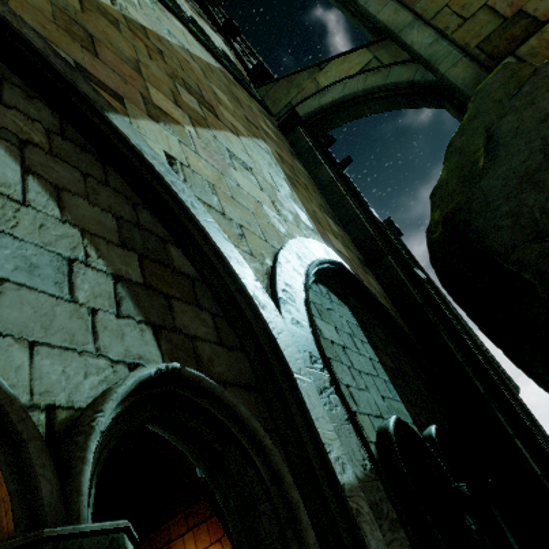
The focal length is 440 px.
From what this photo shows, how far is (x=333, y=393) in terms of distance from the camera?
2.58 meters

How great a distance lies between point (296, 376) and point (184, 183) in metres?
1.63

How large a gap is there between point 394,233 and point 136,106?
36.0 ft

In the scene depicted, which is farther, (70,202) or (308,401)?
(308,401)

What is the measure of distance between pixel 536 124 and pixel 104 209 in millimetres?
4702

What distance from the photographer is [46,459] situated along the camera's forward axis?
3.39ft

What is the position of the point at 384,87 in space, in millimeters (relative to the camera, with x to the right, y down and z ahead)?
(2175, -3610, 8673)

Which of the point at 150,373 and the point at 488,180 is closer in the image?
the point at 150,373

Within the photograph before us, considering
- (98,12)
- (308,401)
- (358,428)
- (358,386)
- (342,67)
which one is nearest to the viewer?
(308,401)

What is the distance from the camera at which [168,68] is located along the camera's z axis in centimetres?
510

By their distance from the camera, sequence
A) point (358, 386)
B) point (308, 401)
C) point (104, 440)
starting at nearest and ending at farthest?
point (104, 440) < point (308, 401) < point (358, 386)

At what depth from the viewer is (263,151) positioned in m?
6.48

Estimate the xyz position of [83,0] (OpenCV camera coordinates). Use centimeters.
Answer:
(-170, -244, 420)

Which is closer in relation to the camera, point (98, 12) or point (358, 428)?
point (358, 428)

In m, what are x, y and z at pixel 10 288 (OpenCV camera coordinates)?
(-0.86, 0.05, 1.47)

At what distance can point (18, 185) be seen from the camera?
1.85 m

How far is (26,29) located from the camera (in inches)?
103

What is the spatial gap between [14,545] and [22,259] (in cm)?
102

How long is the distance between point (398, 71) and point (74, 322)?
8.63 m

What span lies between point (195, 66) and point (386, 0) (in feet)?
16.8

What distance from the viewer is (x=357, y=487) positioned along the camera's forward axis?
207cm

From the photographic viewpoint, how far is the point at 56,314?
60.8 inches

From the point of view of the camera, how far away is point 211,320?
7.56ft
